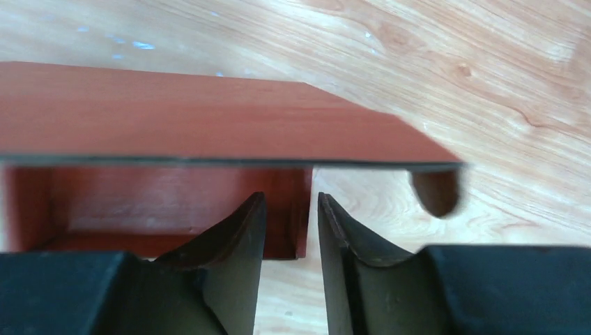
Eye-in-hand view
What's the distance to the spot at [393, 28] from the camera position? Give it in m. Answer: approx. 0.164 metres
Please report the distance between the lens and the spot at [217, 293]. Give it in m. Answer: approx. 0.064 metres
From this vantage point, how far off is the spot at [345, 36]? Give it in m. Answer: approx. 0.160 metres
depth from camera for the spot at [101, 16]
Give it in m. Answer: approx. 0.139 metres
How far apart are the spot at [101, 16] and the spot at [217, 293] in real space, point to point? Give it in m. Answer: approx. 0.143 metres
How far does the spot at [265, 243] lie from the point of view of this shot? Give it in m. Answer: approx. 0.167 metres
Is the spot at [131, 228] at less than 0.2 metres from the camera? (Y/N) Answer: Y
